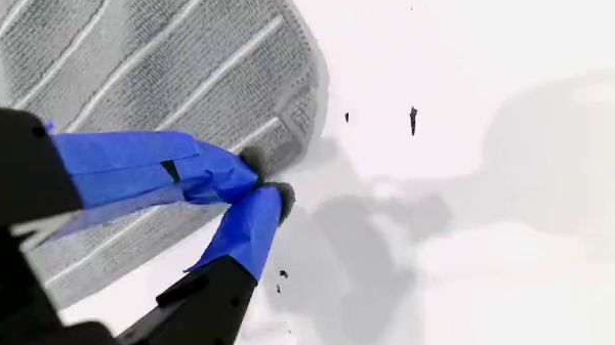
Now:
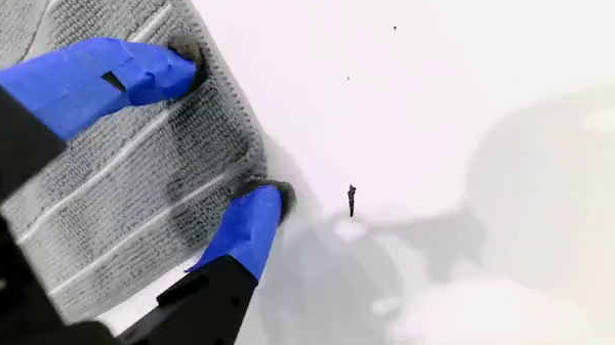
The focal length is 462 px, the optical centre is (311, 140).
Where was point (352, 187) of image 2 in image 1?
[413, 109]
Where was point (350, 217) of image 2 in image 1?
[411, 136]
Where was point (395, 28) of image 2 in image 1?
out of view
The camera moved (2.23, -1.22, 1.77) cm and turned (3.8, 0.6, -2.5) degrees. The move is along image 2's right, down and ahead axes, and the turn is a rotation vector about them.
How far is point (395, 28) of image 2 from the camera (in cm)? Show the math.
In image 1: out of view, so can't triangulate
Depth ≈ 12.8 cm
